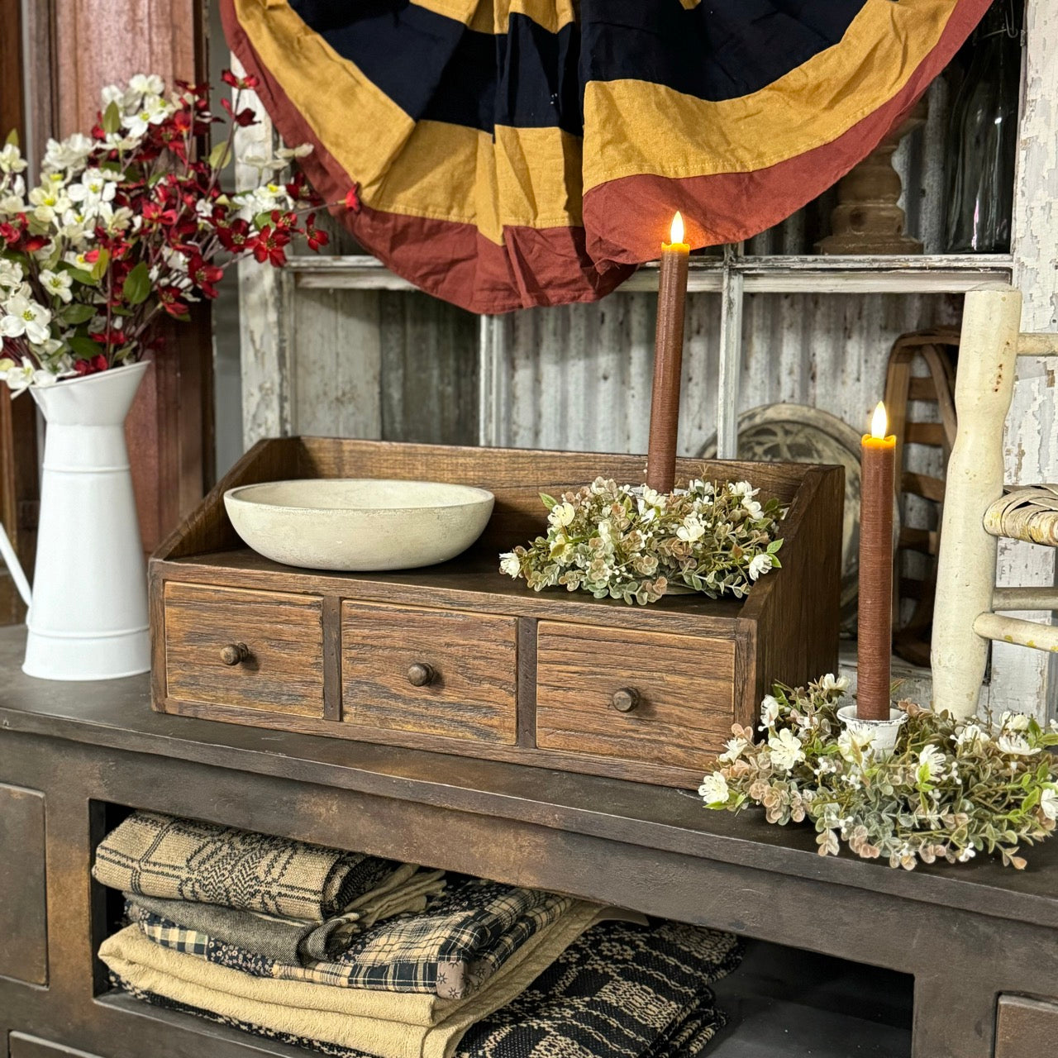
**Question:** how far is the shallow cement bowl at pixel (358, 521) from the flower arrangement at pixel (652, 540) in real life
Use metres. Digits only.
**Answer:** 0.28

**Question:** The brown taper candle at pixel (875, 571) less wide than 0.06 m?
**Answer:** yes

**Question:** The brown taper candle at pixel (875, 571) — real length? Use metres. Digits only.
**Answer:** 0.25

